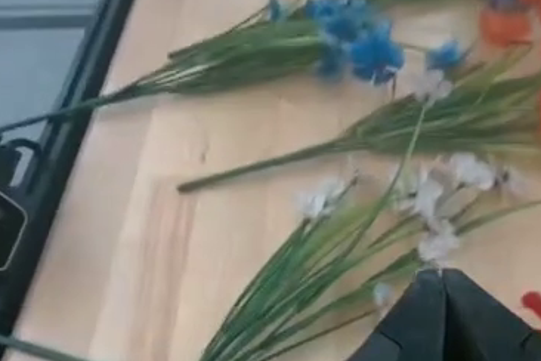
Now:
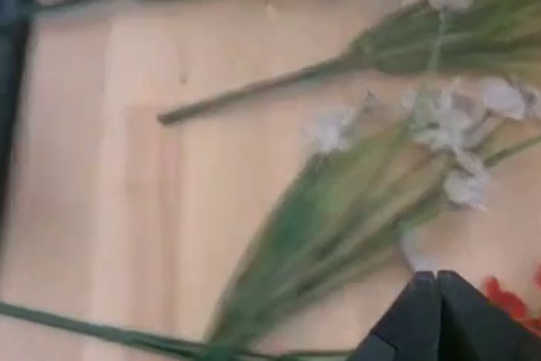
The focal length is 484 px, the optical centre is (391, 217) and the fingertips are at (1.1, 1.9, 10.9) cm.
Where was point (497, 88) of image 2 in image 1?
[465, 162]
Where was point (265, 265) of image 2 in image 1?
[250, 314]
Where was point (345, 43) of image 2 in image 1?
[342, 129]
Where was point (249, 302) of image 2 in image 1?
[232, 348]
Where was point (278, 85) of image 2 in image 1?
[280, 162]
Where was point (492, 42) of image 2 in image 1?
[472, 128]
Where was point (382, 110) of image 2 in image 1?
[370, 183]
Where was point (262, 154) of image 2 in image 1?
[260, 219]
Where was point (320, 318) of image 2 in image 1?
out of view
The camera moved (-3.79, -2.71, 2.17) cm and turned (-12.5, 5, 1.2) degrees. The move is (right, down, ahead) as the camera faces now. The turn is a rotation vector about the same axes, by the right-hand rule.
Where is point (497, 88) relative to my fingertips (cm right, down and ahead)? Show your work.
Match in image 1: (465, 162)
Lens distortion: small
With the camera's turn undone = (465, 162) rotated by (12.5, -5, -1.2) degrees = (422, 50)
Parallax in x = 422 - 497 = -75 px
Pixels from centre = 422 - 391 = 31 px
Depth = (focal length × move right - pixels from centre × move ahead) / parallax = (484 × (-3.79) - 31 × 2.17) / (-75) = (-1834.36 - 67.27) / (-75) = -1901.63 / (-75) = 25.4 cm
Right of the camera = (x - centre x) × depth / focal length = (497 - 391) × 25.4 / 484 = 5.6 cm
Down from the camera = (y - centre y) × depth / focal length = (88 - 217) × 25.4 / 484 = -6.8 cm
From the fingertips = (right, down, depth) - fingertips = (5.6, -6.8, 25.4) - (1.1, 1.9, 10.9) = (4.5, -8.7, 14.5) cm
Between the fingers? no
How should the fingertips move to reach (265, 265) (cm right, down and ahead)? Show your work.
Match in image 1: (250, 314)
Lens distortion: small
With the camera's turn undone = (250, 314) rotated by (12.5, -5, -1.2) degrees = (207, 212)
Parallax in x = 207 - 265 = -58 px
Pixels from centre = 207 - 391 = -184 px
Depth = (focal length × move right - pixels from centre × move ahead) / parallax = (484 × (-3.79) - (-184) × 2.17) / (-58) = (-1834.36 - (-399.28)) / (-58) = -1435.08 / (-58) = 24.7 cm
Right of the camera = (x - centre x) × depth / focal length = (265 - 391) × 24.7 / 484 = -6.4 cm
Down from the camera = (y - centre y) × depth / focal length = (265 - 217) × 24.7 / 484 = 2.4 cm
From the fingertips = (right, down, depth) - fingertips = (-6.4, 2.4, 24.7) - (1.1, 1.9, 10.9) = (-7.5, 0.5, 13.8) cm
Between the fingers? no
